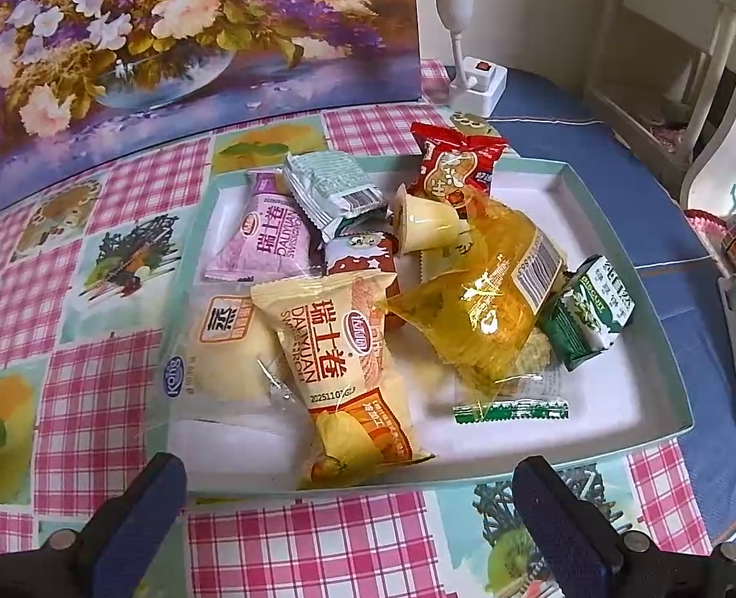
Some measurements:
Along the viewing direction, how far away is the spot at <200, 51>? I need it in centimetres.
~32.7 cm
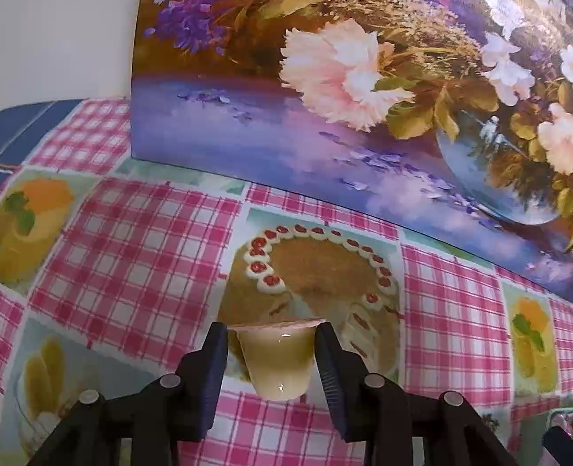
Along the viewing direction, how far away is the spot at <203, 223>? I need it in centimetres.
~17.5 cm
